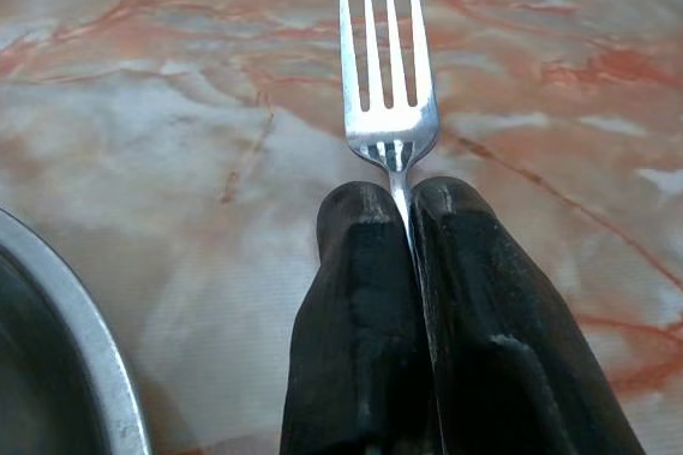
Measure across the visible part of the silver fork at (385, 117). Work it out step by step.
Actual size ≈ 2.6 cm
Opposite edges: (344, 122), (437, 112)
Size in the image = √((437 − 344)² + (122 − 112)²) = 94 px
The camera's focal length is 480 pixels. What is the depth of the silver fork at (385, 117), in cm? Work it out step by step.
Distance = focal length × actual size ÷ size in the image = 480 × 2.6 ÷ 94 = 13.3 cm
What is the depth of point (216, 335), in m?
0.116
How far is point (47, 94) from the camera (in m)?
0.175
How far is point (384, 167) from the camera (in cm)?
13.3
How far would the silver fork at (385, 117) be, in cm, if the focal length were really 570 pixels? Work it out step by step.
Distance = focal length × actual size ÷ size in the image = 570 × 2.6 ÷ 94 = 15.8 cm
